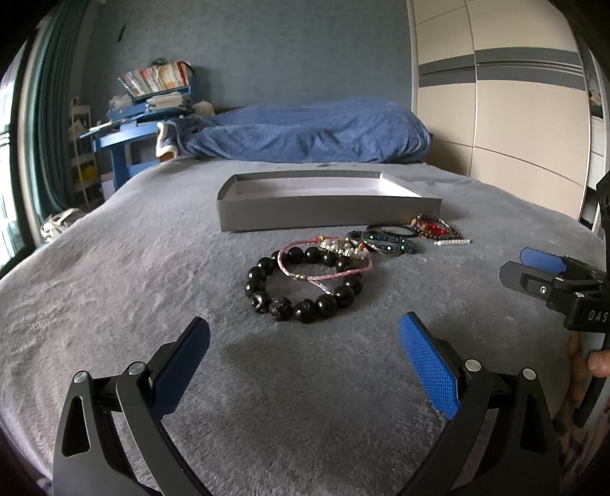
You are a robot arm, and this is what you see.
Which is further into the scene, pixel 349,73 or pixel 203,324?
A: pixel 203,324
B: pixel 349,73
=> B
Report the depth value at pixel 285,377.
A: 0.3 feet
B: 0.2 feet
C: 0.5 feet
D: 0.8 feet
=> A
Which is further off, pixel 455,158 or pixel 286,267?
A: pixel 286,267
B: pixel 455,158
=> B
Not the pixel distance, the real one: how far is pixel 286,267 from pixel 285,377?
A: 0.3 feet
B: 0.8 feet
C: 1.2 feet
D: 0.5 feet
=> A
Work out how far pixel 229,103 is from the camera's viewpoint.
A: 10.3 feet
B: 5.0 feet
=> B
